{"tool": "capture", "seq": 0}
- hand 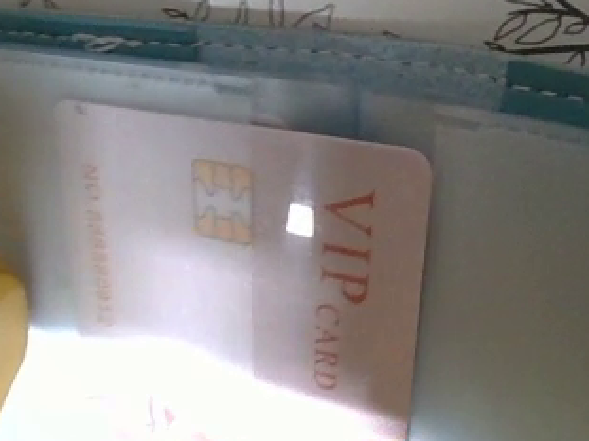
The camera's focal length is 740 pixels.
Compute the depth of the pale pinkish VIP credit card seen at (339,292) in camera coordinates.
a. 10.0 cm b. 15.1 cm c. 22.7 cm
a. 10.0 cm
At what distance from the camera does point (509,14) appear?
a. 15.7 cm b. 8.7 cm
b. 8.7 cm
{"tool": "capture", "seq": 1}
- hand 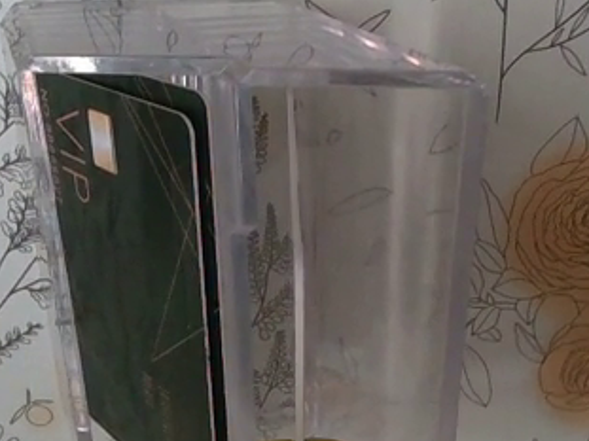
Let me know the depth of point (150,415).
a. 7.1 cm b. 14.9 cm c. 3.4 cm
b. 14.9 cm
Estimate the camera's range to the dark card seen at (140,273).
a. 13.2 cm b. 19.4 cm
a. 13.2 cm
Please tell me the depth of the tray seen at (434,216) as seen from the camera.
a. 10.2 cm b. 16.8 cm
b. 16.8 cm
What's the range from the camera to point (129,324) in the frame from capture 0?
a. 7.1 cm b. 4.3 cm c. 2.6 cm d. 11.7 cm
d. 11.7 cm
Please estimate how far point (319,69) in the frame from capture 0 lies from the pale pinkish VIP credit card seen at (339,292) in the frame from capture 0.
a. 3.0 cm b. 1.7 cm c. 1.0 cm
a. 3.0 cm
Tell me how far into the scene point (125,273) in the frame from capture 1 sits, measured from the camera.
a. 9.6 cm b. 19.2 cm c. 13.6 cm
c. 13.6 cm
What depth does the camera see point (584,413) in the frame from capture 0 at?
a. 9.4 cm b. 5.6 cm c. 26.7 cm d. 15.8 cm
a. 9.4 cm
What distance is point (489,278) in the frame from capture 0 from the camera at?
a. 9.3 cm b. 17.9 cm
a. 9.3 cm
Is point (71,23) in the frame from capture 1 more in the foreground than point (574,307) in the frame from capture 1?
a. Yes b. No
a. Yes
